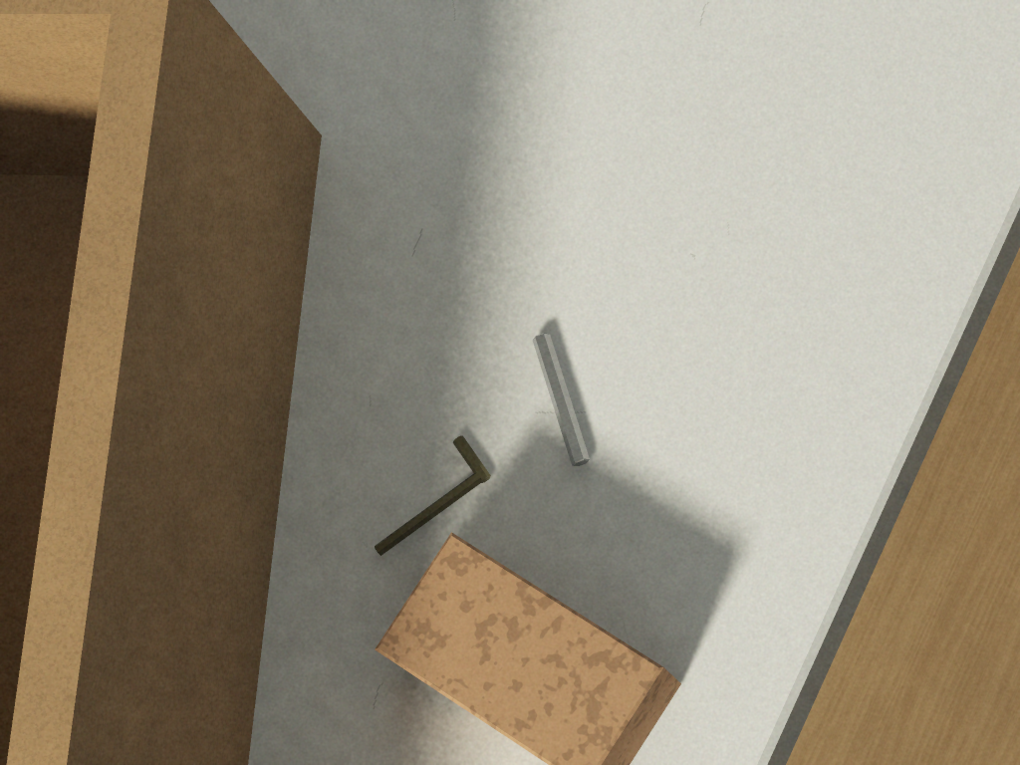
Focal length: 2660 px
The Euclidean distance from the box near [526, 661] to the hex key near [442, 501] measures 6.1 cm.
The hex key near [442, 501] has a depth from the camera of 69.7 cm.
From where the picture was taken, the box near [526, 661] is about 65.5 cm away.
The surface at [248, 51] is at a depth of 67.5 cm.
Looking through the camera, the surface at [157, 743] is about 63.0 cm away.
